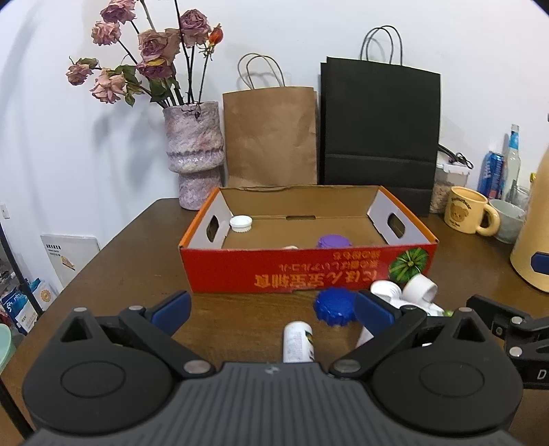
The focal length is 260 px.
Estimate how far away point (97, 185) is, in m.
0.702
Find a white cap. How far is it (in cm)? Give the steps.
Pixel: (241, 224)
Edges: (229, 224), (252, 224)
Apparent span = 252 - 229 = 23 px
Physical span ~ 4.3 cm
Distance from the camera = focal length * physical span / apparent span = 260 * 4.3 / 23 = 48.6 cm
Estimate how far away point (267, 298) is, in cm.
32.1
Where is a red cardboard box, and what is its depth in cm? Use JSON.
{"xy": [309, 271], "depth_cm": 30.6}
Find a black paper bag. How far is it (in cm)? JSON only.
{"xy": [379, 130], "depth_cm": 46.3}
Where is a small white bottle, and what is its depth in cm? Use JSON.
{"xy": [298, 341], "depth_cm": 22.5}
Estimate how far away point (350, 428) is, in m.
0.038
